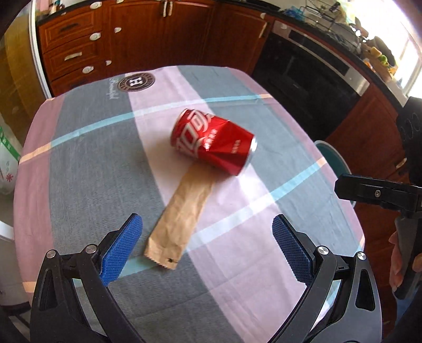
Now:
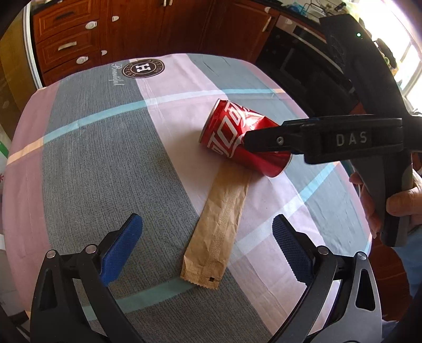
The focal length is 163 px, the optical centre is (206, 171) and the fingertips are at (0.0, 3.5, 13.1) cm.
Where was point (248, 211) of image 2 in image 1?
[211, 206]
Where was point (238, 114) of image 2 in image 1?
[200, 121]
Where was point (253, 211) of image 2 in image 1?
[216, 206]
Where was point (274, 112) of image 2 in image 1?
[256, 116]
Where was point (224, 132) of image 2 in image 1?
[186, 136]
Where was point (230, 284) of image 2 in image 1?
[189, 268]
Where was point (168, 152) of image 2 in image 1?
[147, 154]
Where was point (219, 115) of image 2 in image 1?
[183, 122]
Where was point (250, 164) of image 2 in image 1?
[216, 165]
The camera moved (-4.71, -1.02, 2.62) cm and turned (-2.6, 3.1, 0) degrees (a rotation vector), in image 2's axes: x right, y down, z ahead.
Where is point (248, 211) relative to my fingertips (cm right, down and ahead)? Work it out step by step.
Same point in image 1: (211, 206)
Lens distortion: small
Corrected for the turn = (211, 206) rotated by (2.6, -3.1, 0) degrees = (202, 198)
Disparity in x = 202 − 248 = -46 px
Pixels from centre = 202 − 206 = -4 px
Depth = (focal length × move right − pixels from centre × move ahead) ÷ disparity = (163 × (-4.71) − (-4) × 2.62) ÷ (-46) = (-767.73 − (-10.48)) ÷ (-46) = -757.25 ÷ (-46) = 16.5 cm
Right of the camera ≈ 4.5 cm
Down from the camera ≈ 4.2 cm
From the fingertips = (right, down, depth) − fingertips = (4.5, 4.2, 16.5) − (0.0, 3.5, 13.1) = (4.5, 0.7, 3.4) cm
Would the fingertips close on that exact spot? no
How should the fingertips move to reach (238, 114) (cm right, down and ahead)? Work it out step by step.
Same point in image 1: (200, 121)
Lens distortion: small
Corrected for the turn = (200, 121) rotated by (2.6, -3.1, 0) degrees = (191, 113)
Disparity in x = 191 − 238 = -47 px
Pixels from centre = 191 − 206 = -15 px
Depth = (focal length × move right − pixels from centre × move ahead) ÷ disparity = (163 × (-4.71) − (-15) × 2.62) ÷ (-47) = (-767.73 − (-39.3)) ÷ (-47) = -728.43 ÷ (-47) = 15.5 cm
Right of the camera ≈ 3.2 cm
Down from the camera ≈ -5.7 cm
From the fingertips = (right, down, depth) − fingertips = (3.2, -5.7, 15.5) − (0.0, 3.5, 13.1) = (3.2, -9.2, 2.4) cm
Would the fingertips close on that exact spot? no
